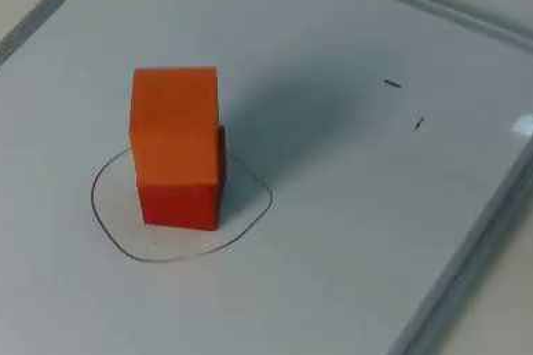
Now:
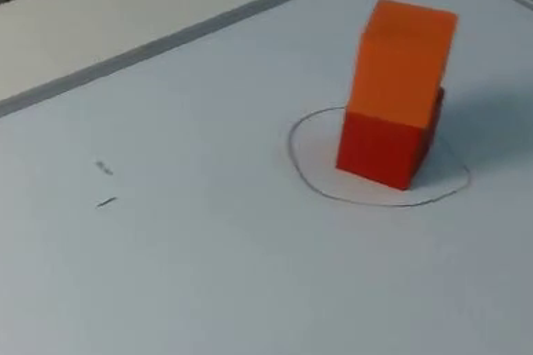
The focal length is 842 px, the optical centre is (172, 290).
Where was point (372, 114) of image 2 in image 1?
[162, 183]
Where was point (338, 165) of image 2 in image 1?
[146, 221]
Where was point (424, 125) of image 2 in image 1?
[214, 179]
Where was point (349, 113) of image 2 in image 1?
[140, 186]
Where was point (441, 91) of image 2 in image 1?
[221, 130]
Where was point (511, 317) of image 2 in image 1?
[343, 341]
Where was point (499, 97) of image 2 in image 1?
[276, 86]
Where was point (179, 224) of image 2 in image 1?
[15, 341]
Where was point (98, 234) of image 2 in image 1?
out of view
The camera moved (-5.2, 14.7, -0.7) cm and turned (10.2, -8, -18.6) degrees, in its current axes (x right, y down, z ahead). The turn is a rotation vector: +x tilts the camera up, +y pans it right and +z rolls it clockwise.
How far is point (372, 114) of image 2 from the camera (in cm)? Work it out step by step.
In image 1: (162, 183)
Lens distortion: small
With the camera's turn undone = (162, 183) rotated by (-10.2, 8, 18.6) degrees = (289, 352)
Disparity in y = 352 - 114 = 238 px
Pixels from centre = 352 - 290 = 62 px
Depth = (focal length * move down - pixels from centre * move ahead) / disparity = (842 * 14.7 - 62 * (-0.7)) / 238 = (12377.4 - (-43.4)) / 238 = 12420.8 / 238 = 52.2 cm
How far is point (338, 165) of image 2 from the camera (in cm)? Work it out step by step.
In image 1: (146, 221)
Lens distortion: small
With the camera's turn undone = (146, 221) rotated by (-10.2, 8, 18.6) degrees = (261, 383)
Disparity in y = 383 - 165 = 218 px
Pixels from centre = 383 - 290 = 93 px
Depth = (focal length * move down - pixels from centre * move ahead) / disparity = (842 * 14.7 - 93 * (-0.7)) / 218 = (12377.4 - (-65.1)) / 218 = 12442.5 / 218 = 57.1 cm
